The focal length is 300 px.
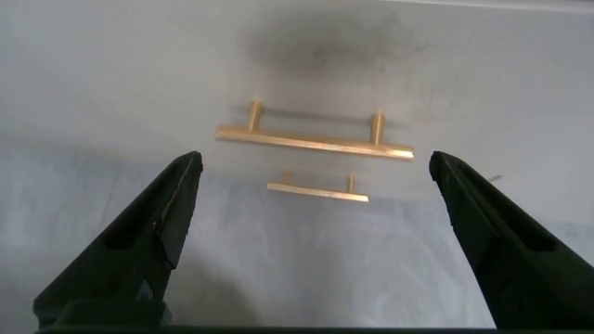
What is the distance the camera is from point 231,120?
35.5 centimetres

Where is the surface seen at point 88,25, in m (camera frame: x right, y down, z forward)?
(-0.148, -0.101, 0.216)

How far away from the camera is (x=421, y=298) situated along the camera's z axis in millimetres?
595

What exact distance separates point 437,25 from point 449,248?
0.550 metres

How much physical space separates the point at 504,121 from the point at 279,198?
1.502 ft

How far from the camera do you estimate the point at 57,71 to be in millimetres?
302

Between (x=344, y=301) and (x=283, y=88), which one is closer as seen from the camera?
(x=283, y=88)

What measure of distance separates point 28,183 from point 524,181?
994 mm

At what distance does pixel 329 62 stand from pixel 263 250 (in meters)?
0.501

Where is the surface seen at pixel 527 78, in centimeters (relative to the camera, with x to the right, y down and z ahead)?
(15.2, -5.8, 19.8)

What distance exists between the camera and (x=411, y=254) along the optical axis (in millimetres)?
611

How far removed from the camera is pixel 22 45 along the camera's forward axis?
10.27 inches

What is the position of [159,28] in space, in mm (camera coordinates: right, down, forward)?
(-93, -94, 206)

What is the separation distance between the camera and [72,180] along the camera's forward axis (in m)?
0.708

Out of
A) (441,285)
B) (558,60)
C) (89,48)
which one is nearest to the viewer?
(558,60)

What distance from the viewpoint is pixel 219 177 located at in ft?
2.209

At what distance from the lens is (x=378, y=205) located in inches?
24.39

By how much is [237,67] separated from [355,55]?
0.310 ft

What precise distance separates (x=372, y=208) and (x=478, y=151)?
12.53 inches

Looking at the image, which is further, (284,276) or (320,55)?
(284,276)

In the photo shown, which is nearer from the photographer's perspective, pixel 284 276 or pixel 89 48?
pixel 89 48

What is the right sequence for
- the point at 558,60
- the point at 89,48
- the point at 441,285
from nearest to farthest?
the point at 558,60 → the point at 89,48 → the point at 441,285

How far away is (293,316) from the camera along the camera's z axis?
60.9 cm
